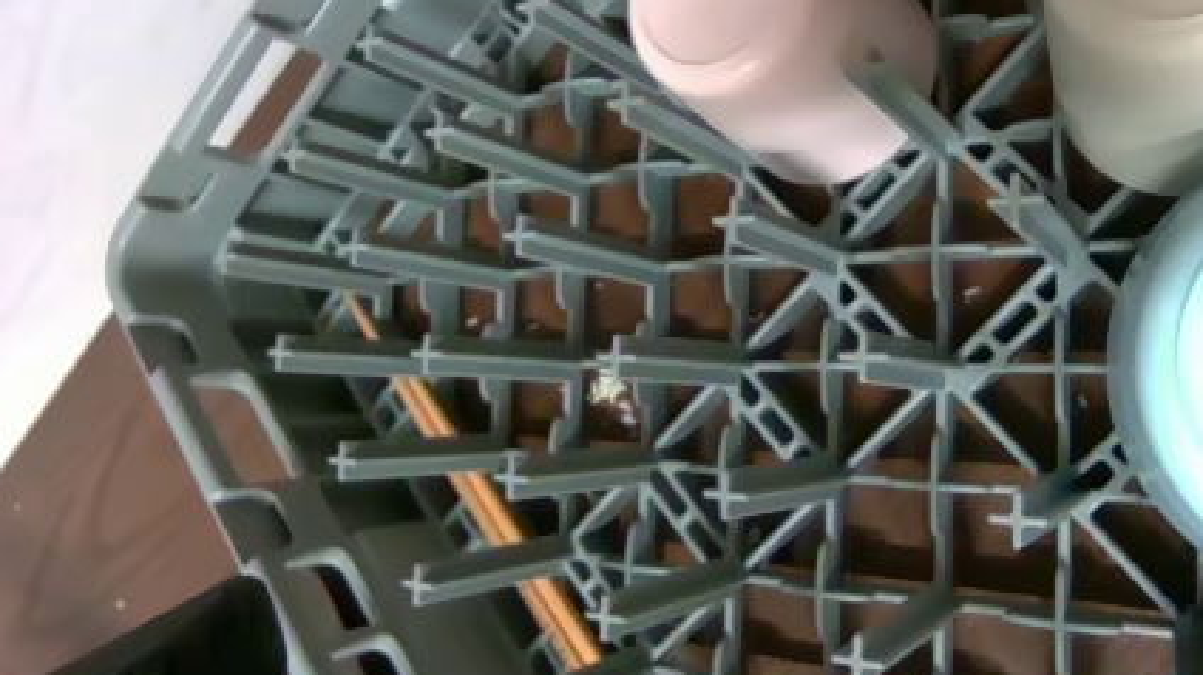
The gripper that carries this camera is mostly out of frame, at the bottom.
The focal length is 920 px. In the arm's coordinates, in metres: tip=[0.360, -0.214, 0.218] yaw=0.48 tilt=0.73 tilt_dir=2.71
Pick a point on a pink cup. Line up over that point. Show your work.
Pink cup: pixel (773, 21)
Where the gripper would land: (1043, 515)
Gap right in the picture ~ -0.048 m
Gap up in the picture ~ 0.128 m
Picture right, in the arm's axes = (cos(yaw), sin(yaw)) = (cos(0.48), sin(0.48)) = (0.887, 0.462)
Picture up, in the arm's axes = (-sin(yaw), cos(yaw)) = (-0.462, 0.887)
Move = gap right * picture right + gap up * picture up = -0.048 * (0.887, 0.462) + 0.128 * (-0.462, 0.887) = (-0.102, 0.091) m
Target = tip + move = (0.360, -0.214) + (-0.102, 0.091) = (0.258, -0.123) m
Length of the move = sqrt((-0.102)**2 + 0.091**2) = 0.137 m
Already lined up (within 0.02 m)? 0.137 >= 0.02, so no
